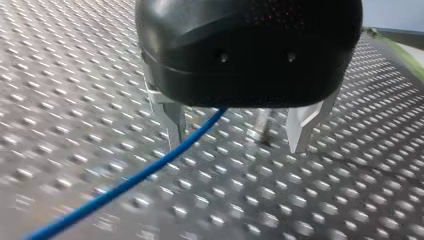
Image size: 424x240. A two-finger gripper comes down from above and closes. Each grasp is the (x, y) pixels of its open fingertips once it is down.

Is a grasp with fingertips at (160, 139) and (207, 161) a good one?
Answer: Yes

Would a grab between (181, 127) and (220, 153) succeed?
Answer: Yes

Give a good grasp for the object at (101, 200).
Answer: [[150, 139], [205, 176]]

